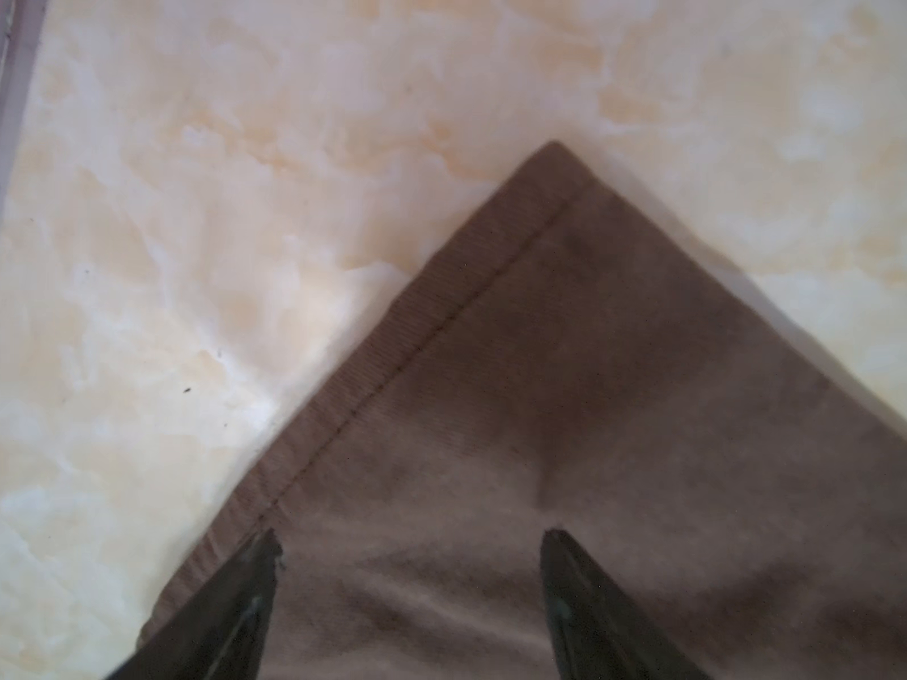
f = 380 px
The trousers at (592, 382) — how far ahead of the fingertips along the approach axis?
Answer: Close to 2.1cm.
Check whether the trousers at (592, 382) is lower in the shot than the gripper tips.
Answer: No.
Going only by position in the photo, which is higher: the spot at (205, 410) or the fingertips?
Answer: The spot at (205, 410) is higher in the photo.
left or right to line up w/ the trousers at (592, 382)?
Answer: Right, I think.
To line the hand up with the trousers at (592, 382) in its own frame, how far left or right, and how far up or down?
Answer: Go 4.9cm right and 3.3cm up.
